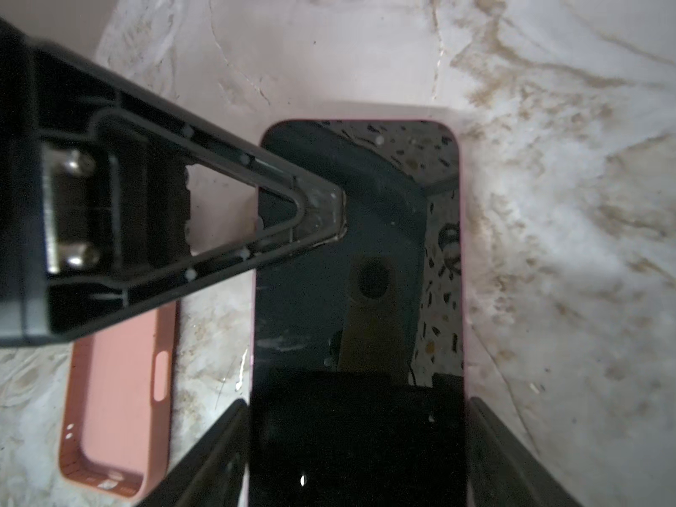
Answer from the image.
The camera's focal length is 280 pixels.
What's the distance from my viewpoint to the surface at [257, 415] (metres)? 0.09 metres
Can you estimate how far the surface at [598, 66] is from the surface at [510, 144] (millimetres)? 37 millimetres
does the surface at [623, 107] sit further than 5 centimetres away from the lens yes
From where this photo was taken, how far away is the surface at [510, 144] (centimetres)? 10 centimetres
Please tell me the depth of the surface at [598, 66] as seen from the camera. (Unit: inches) 4 inches
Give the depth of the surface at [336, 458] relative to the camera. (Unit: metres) 0.09 metres
